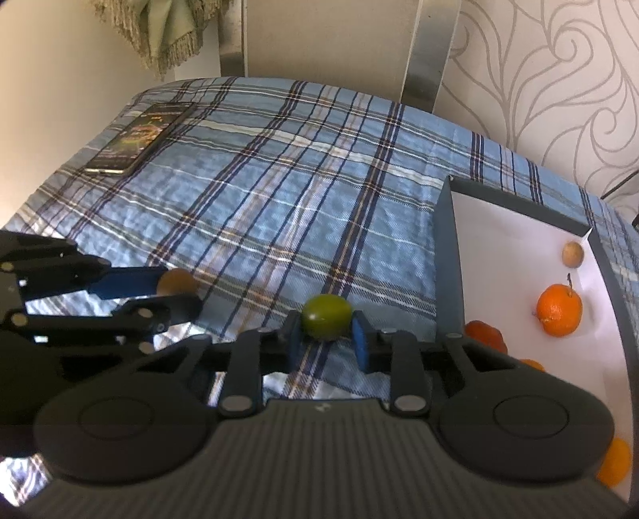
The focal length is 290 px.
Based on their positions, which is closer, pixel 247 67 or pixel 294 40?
pixel 294 40

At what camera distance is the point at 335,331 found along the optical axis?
0.14m

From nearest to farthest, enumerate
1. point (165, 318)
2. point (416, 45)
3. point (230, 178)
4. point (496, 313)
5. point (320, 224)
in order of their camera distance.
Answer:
point (165, 318)
point (496, 313)
point (320, 224)
point (230, 178)
point (416, 45)

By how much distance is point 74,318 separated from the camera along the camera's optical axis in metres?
0.08

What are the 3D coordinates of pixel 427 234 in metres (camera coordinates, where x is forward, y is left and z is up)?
(0.224, -0.081, 0.009)

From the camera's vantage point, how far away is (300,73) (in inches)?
17.19

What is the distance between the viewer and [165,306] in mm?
136

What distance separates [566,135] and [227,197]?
537 mm

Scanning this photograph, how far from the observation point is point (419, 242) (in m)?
0.22

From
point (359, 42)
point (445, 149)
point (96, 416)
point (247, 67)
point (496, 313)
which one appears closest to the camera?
point (96, 416)

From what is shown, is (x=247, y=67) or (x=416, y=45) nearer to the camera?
(x=416, y=45)

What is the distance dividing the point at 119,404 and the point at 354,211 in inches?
8.14

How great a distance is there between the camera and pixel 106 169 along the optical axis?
243mm

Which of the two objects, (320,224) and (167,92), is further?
(167,92)

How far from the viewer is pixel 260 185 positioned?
0.25m

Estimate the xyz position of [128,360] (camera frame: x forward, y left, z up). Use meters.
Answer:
(0.083, 0.069, -0.041)

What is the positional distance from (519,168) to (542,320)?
217mm

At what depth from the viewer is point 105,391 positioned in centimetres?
4.9

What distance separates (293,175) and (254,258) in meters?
0.10

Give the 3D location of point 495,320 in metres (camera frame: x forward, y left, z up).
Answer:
(0.173, -0.116, -0.051)

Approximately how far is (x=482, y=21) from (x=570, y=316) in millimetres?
421

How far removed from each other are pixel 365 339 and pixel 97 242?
222mm

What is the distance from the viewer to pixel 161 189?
235 mm
